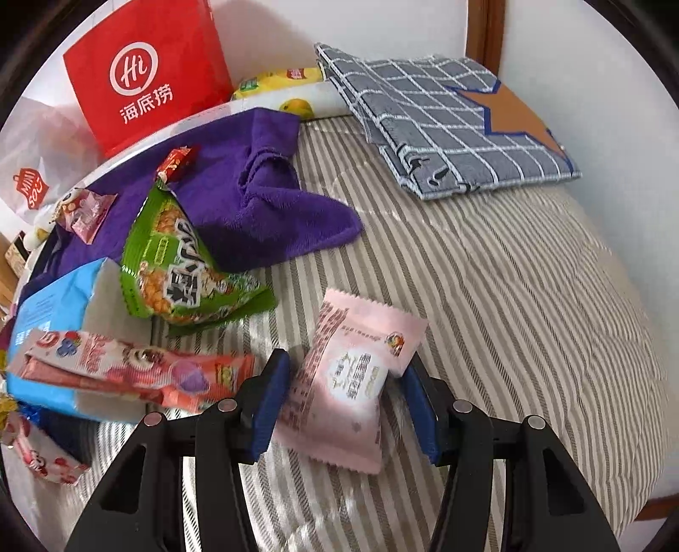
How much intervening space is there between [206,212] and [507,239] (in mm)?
226

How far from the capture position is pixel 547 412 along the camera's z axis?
97 millimetres

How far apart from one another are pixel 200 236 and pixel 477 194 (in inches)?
8.13

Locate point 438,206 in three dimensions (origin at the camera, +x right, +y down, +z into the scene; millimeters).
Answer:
(69, -62, 179)

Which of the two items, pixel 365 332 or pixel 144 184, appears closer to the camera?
pixel 365 332

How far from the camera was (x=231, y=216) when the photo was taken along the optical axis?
12.8 centimetres

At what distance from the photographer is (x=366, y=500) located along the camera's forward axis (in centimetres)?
8.6

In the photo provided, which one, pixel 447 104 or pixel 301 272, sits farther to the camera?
pixel 447 104

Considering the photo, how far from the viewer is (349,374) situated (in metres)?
0.099

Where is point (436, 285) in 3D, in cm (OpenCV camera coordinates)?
(5.3, -0.2, 14.4)

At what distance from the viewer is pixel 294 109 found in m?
0.249

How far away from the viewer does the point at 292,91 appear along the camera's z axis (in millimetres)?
249

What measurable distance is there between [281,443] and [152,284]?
0.089m

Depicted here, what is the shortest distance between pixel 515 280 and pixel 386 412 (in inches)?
4.62

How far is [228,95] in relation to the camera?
266mm

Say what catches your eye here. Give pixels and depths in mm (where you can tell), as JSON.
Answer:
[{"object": "pale pink snack pack", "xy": [352, 378], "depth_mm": 98}, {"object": "long red-pink pack", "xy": [127, 370], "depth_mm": 72}, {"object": "folded checked cloth", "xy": [446, 128], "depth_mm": 201}, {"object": "striped bed", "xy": [509, 297], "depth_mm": 137}, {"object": "green snack bag", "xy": [178, 263], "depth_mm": 94}, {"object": "blue tissue pack", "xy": [51, 306]}]

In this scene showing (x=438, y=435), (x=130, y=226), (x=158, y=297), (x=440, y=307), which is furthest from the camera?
(x=130, y=226)

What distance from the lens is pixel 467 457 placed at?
0.168ft
